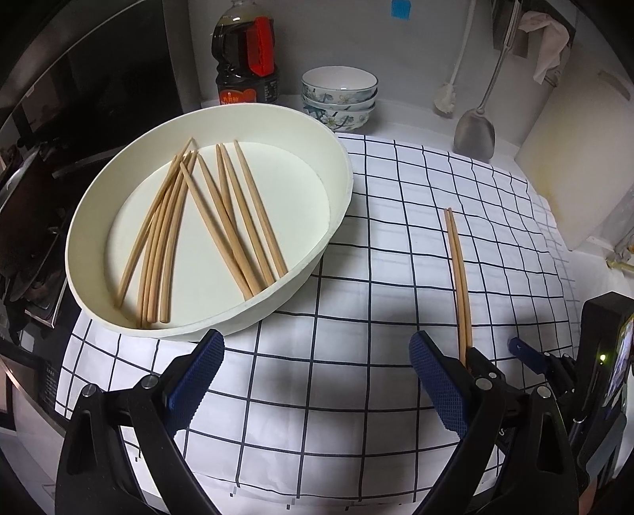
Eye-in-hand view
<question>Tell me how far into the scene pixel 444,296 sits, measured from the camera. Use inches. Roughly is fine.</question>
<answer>About 9 in</answer>
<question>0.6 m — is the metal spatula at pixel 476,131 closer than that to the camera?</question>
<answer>Yes</answer>
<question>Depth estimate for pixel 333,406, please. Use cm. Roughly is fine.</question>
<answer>About 17 cm</answer>
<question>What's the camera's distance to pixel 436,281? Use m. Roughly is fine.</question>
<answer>About 0.23 m</answer>
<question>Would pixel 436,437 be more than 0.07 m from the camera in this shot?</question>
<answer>Yes</answer>
